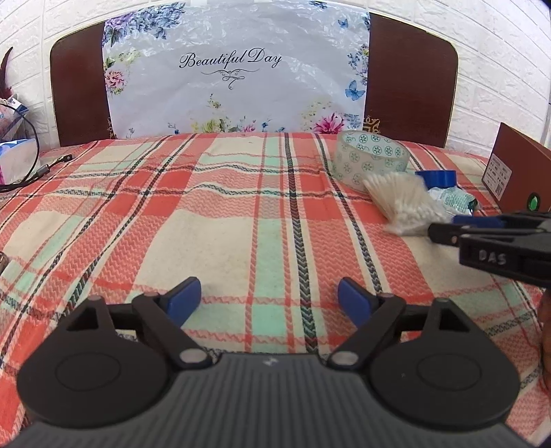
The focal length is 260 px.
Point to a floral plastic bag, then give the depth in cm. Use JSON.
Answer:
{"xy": [234, 76], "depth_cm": 37.1}

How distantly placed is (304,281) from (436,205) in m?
0.143

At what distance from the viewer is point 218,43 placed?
1.108ft

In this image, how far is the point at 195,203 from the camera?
8.75 inches

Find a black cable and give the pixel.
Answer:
(33, 177)

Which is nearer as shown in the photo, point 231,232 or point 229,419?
point 229,419

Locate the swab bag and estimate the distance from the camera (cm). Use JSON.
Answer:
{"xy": [403, 203], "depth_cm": 20.4}

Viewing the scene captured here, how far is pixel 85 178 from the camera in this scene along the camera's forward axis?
0.877ft

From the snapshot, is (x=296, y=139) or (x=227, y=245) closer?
(x=227, y=245)

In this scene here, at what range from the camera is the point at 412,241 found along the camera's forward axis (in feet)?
0.625

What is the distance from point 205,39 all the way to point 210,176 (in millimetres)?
262

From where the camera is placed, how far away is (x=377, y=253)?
0.178m

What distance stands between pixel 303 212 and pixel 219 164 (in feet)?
0.411

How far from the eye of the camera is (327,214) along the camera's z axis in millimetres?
215

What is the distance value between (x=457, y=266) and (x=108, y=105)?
1.857 ft

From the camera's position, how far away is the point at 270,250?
178mm

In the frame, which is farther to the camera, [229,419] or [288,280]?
[288,280]

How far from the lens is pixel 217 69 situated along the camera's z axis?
1.192ft

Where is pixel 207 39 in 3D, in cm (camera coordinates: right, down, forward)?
(-9.8, -29.6, 33.2)

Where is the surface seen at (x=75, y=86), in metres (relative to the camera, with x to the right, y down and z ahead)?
(-0.383, -0.270, 0.350)
